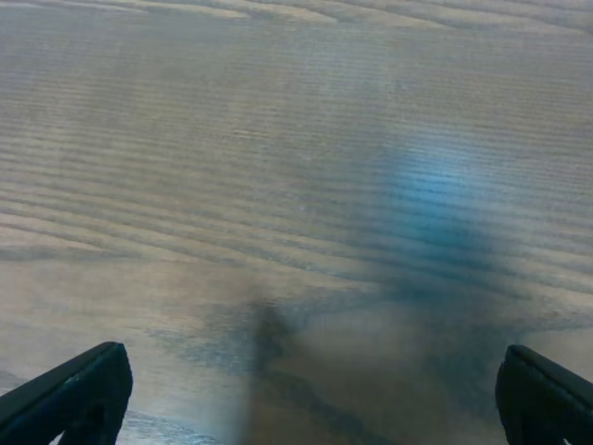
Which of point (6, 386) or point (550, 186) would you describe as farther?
point (550, 186)

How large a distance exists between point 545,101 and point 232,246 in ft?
0.634

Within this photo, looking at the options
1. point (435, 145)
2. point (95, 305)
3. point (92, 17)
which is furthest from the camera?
point (92, 17)

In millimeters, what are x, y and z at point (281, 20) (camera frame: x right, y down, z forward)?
(-10, -137, 272)

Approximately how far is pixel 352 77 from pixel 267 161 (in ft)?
0.256

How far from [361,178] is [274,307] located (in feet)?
0.263

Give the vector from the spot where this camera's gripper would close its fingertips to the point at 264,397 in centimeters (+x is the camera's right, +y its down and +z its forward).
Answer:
(-1.5, 3.9, 7.1)

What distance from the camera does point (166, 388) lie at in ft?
0.560

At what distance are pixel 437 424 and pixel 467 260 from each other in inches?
2.87

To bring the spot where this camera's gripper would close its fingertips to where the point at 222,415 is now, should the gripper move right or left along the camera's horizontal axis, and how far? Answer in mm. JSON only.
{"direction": "left", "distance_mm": 32}

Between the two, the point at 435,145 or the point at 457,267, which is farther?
the point at 435,145

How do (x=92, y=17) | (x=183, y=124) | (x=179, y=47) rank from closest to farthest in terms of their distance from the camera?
1. (x=183, y=124)
2. (x=179, y=47)
3. (x=92, y=17)

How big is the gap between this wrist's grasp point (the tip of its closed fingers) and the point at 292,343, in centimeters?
8.2

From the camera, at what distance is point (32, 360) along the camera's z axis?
18.0cm

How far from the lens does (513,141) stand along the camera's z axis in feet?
0.699

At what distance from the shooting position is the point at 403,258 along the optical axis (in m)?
0.188

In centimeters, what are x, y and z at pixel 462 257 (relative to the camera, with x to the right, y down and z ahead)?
(7.8, 1.7, 18.6)

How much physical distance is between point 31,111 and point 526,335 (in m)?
0.298

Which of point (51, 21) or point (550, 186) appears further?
point (51, 21)

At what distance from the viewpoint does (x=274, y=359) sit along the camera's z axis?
6.80 inches

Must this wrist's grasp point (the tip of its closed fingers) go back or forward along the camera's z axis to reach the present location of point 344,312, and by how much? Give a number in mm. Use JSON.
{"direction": "forward", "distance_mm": 84}

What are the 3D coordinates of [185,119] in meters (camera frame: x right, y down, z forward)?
(-0.065, -0.061, 0.237)

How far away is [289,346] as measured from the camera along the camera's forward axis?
0.572ft

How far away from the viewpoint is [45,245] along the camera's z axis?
0.678 feet

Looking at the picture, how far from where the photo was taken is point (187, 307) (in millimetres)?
186

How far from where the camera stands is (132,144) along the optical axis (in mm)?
232

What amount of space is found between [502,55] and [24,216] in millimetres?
291
